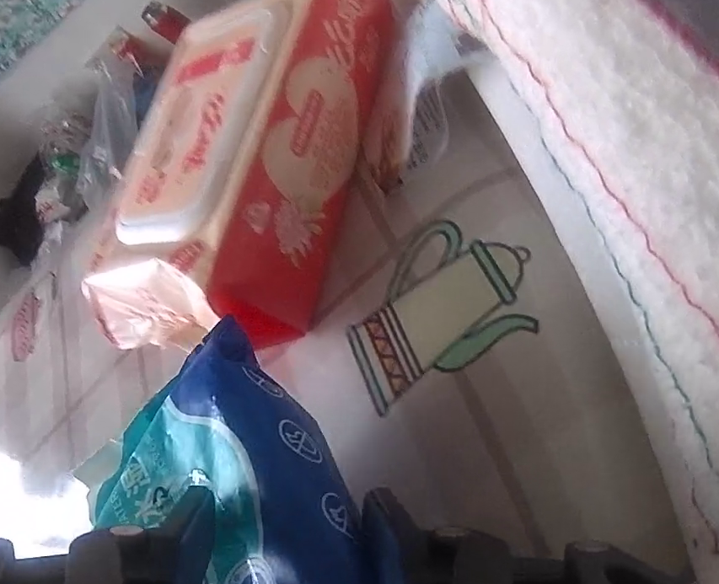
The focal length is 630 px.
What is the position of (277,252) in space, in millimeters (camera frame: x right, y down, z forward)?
(-28, -14, 216)

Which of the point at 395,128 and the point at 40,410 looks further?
the point at 40,410

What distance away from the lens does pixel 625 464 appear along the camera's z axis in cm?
15.0

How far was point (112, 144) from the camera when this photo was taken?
4.808 ft

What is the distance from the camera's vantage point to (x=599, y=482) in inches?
5.95

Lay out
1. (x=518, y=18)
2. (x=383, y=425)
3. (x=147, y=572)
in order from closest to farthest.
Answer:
(x=147, y=572) < (x=518, y=18) < (x=383, y=425)

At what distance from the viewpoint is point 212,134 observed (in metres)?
0.22

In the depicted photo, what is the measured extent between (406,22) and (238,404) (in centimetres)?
16.2

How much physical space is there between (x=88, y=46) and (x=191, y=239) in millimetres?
1692

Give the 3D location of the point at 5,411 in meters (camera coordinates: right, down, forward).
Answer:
(-0.263, 0.085, 0.412)

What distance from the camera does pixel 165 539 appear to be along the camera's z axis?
93 millimetres

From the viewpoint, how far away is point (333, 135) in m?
0.23

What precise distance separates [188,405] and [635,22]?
0.12m

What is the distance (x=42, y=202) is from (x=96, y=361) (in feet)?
4.99

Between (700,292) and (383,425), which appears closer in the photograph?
(700,292)

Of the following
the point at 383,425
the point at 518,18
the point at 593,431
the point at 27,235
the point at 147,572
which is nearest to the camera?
the point at 147,572

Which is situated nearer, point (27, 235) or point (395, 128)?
point (395, 128)

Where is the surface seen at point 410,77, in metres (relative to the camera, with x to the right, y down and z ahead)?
(0.019, -0.073, 0.207)

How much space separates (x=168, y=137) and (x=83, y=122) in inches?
65.09

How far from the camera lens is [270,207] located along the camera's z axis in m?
0.21

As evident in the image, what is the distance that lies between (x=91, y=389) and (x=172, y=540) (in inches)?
10.58

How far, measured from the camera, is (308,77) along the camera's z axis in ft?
0.72

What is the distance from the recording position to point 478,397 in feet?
0.60
